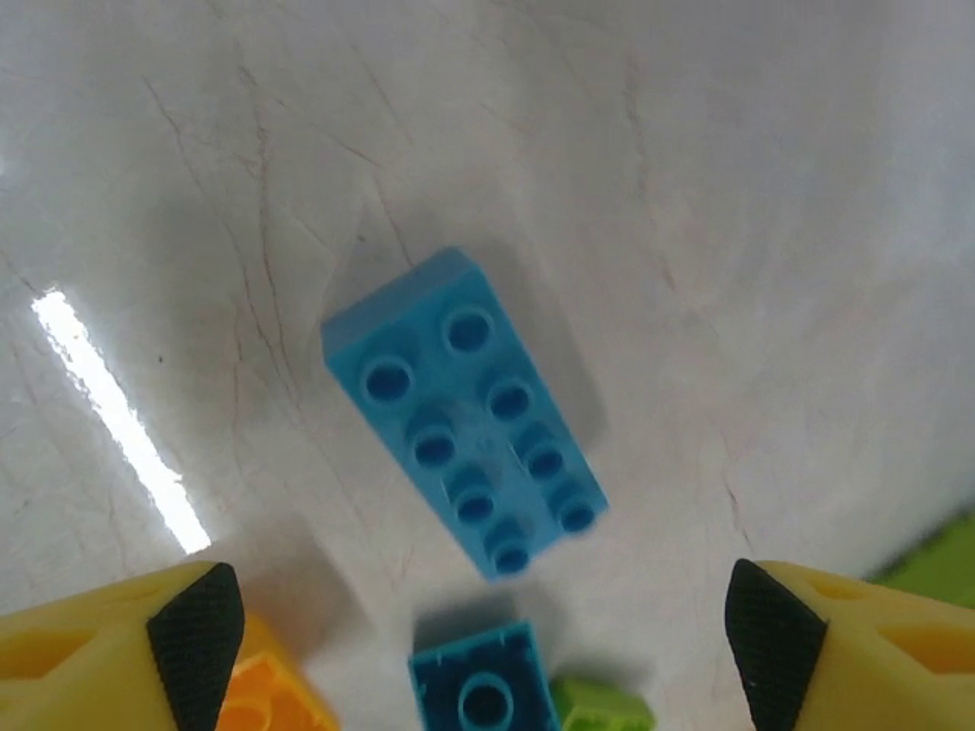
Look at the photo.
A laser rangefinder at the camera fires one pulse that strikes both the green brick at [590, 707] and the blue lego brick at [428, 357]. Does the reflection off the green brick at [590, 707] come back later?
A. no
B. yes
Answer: B.
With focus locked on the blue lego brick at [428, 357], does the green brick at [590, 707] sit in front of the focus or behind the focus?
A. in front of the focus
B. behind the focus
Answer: B.
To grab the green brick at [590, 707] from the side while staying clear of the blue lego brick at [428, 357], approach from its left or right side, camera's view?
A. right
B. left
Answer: A.
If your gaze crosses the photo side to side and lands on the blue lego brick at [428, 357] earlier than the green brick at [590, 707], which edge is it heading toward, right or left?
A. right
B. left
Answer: A.
